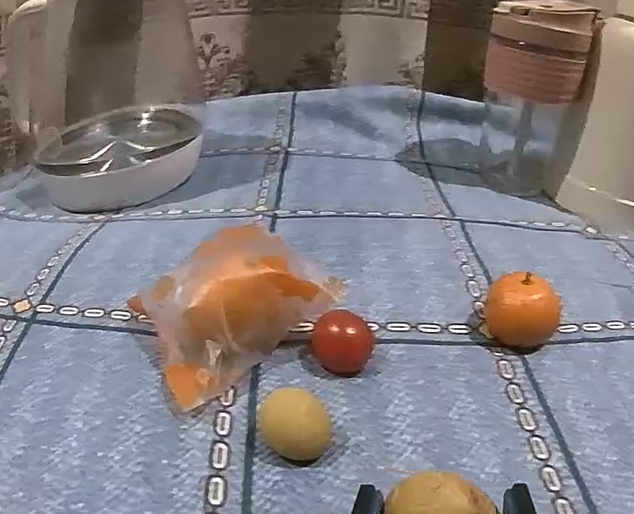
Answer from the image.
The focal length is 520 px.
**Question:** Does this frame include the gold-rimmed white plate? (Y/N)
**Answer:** N.

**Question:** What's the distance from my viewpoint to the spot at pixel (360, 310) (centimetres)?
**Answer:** 26.9 centimetres.

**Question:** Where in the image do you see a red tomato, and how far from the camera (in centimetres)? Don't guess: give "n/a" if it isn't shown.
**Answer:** (343, 342), 22.3 centimetres

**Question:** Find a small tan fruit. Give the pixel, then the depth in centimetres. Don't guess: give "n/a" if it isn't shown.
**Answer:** (294, 424), 17.9 centimetres

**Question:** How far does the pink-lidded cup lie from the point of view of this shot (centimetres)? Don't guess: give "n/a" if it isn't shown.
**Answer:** 38.4 centimetres.

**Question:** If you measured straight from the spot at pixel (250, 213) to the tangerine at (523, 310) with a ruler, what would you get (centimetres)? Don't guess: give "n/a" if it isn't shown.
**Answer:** 20.3 centimetres.

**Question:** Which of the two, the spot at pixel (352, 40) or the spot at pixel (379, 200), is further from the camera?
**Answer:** The spot at pixel (352, 40).

